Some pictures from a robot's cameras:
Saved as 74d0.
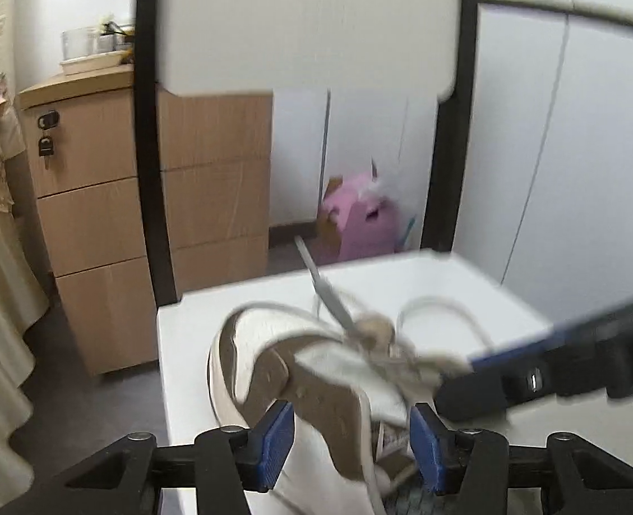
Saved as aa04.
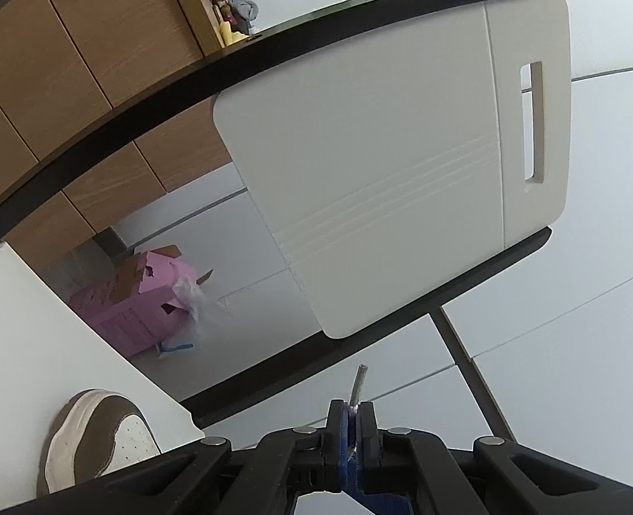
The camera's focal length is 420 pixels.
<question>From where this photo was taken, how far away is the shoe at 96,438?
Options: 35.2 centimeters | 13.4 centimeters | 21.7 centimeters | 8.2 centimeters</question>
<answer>21.7 centimeters</answer>
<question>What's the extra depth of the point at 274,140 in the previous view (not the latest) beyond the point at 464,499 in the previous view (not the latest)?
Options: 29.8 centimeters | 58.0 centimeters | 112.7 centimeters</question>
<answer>112.7 centimeters</answer>
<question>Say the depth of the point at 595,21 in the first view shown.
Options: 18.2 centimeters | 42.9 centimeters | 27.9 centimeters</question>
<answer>42.9 centimeters</answer>
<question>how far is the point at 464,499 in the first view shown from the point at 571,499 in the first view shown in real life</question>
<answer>2.1 centimeters</answer>
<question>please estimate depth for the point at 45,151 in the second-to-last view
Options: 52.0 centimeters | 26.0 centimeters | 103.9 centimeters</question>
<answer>52.0 centimeters</answer>
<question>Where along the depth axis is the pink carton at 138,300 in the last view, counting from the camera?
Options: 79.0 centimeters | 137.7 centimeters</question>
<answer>79.0 centimeters</answer>
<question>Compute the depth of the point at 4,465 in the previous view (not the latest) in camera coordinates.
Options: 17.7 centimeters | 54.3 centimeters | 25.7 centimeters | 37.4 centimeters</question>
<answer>37.4 centimeters</answer>
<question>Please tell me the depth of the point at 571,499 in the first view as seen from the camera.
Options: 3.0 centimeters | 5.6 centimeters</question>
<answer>5.6 centimeters</answer>
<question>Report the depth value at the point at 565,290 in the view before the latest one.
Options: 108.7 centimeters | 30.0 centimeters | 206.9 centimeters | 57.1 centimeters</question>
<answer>57.1 centimeters</answer>
